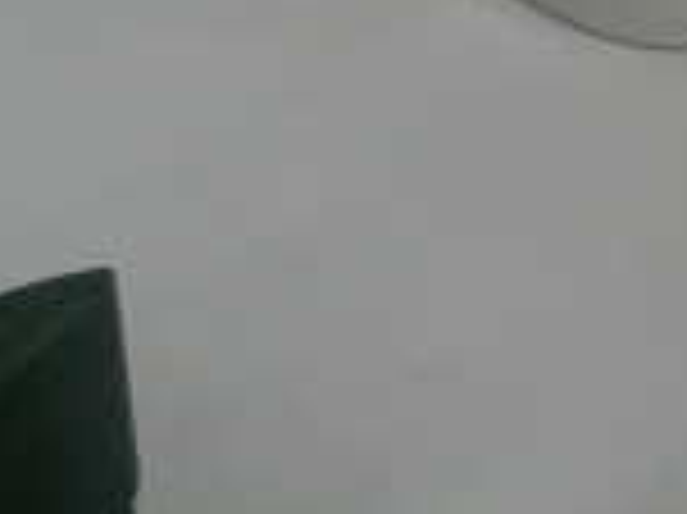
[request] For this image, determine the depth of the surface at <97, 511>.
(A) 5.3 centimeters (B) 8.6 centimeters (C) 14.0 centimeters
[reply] (B)
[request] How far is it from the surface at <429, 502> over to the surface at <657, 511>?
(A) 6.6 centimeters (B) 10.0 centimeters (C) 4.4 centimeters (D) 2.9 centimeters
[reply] (C)
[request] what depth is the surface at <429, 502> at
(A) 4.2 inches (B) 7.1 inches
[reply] (B)
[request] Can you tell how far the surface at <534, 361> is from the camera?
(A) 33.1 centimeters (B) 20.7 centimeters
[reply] (B)
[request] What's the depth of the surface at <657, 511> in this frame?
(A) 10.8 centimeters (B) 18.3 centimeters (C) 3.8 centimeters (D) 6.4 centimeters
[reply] (B)
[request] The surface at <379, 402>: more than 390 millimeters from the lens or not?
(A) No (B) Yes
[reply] (A)
